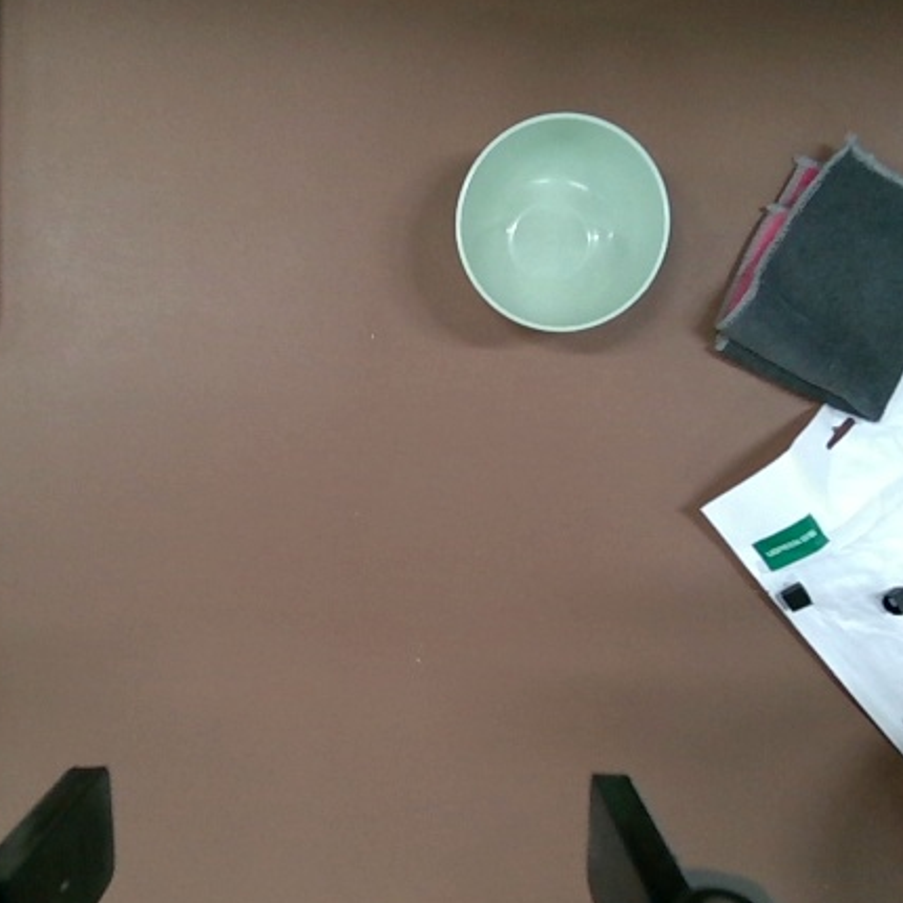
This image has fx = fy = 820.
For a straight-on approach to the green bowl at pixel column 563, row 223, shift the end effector eleven centimetres right and nineteen centimetres up.
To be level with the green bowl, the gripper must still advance thirty-six centimetres.
